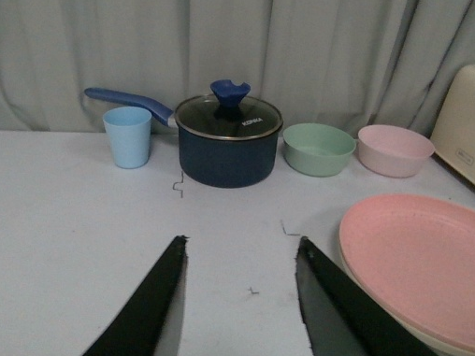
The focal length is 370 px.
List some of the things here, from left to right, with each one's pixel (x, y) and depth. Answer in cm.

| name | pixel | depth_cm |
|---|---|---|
| light blue cup | [127, 129] | 56.6 |
| dark blue saucepan | [227, 137] | 52.5 |
| green bowl | [313, 149] | 67.3 |
| pink bowl | [387, 150] | 67.2 |

